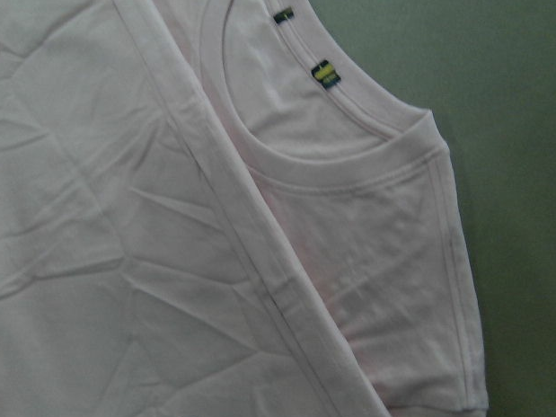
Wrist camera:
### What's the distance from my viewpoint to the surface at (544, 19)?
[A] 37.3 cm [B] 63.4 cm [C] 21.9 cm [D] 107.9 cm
[C]

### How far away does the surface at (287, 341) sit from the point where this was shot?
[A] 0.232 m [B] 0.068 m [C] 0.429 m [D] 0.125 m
[A]

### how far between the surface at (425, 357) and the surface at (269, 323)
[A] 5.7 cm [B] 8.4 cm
[B]

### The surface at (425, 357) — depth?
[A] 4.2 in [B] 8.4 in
[B]

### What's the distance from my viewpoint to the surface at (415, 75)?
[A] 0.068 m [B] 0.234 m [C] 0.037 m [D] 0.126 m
[B]

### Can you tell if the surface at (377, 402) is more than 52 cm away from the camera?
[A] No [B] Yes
[A]

